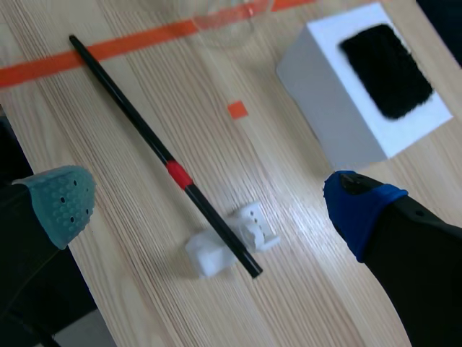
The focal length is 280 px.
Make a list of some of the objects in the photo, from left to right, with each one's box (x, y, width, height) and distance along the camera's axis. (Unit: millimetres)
black stick: [69, 35, 194, 243], 253 mm
white plastic holder: [186, 202, 94, 76], 244 mm
clear glass cup: [189, 0, 85, 47], 342 mm
white box: [276, 3, 176, 165], 288 mm

